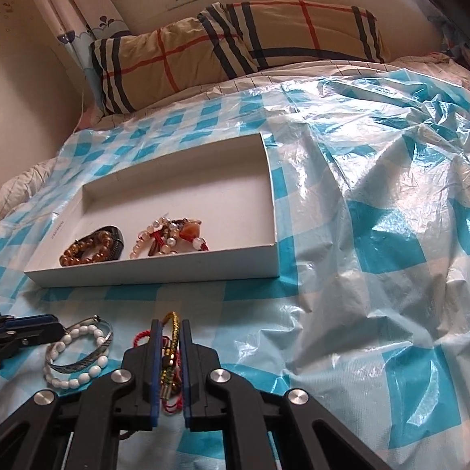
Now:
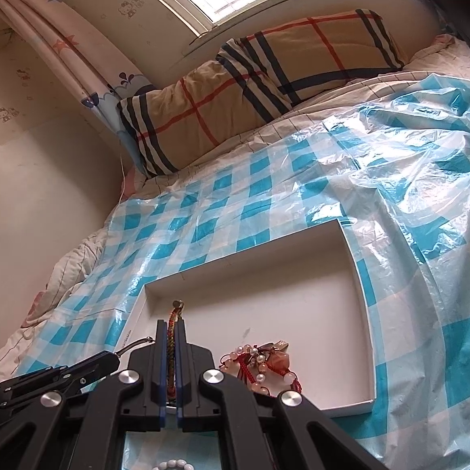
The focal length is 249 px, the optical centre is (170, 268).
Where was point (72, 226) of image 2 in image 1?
[24, 153]
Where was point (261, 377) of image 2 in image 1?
[171, 240]
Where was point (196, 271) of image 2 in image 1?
[130, 171]
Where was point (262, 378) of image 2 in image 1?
[172, 241]
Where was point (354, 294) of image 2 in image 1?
[267, 188]
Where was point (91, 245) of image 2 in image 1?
[39, 169]
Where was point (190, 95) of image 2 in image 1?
[163, 44]
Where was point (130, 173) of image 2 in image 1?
[89, 109]
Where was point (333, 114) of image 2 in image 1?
[293, 79]
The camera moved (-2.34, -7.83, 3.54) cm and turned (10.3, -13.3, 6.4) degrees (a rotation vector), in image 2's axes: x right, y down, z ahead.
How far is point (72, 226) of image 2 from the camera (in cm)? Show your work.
Same point in image 1: (24, 153)
Lens distortion: too large to triangulate
Depth by eye ≈ 101.6 cm
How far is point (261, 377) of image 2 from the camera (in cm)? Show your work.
Same point in image 1: (171, 240)
Lens distortion: too large to triangulate
Depth by eye ≈ 18.5 cm
